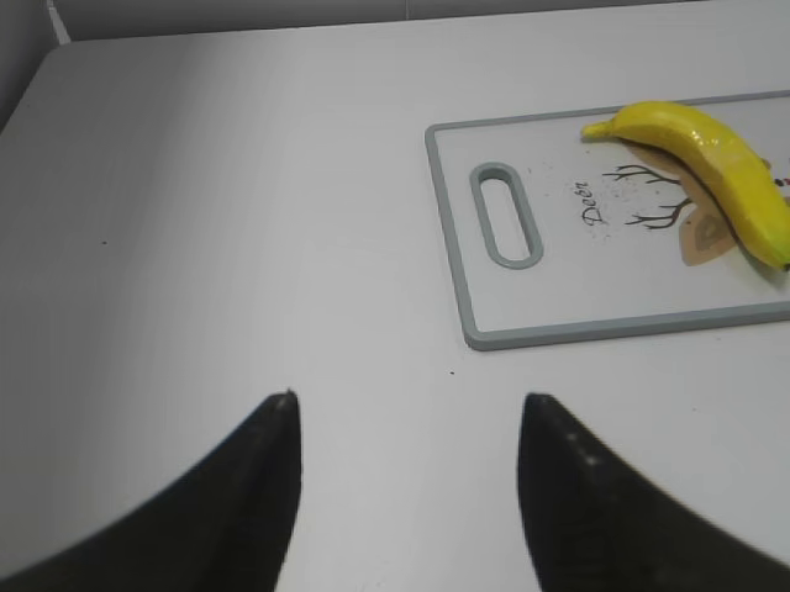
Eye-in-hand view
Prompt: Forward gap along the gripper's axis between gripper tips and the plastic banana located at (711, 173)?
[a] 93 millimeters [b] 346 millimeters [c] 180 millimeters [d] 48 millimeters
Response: [b] 346 millimeters

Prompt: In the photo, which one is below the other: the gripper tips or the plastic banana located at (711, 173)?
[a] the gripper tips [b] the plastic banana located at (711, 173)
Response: [a] the gripper tips

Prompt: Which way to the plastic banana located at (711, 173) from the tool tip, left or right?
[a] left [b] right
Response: [b] right

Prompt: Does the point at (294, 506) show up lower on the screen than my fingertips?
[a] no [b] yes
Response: [b] yes

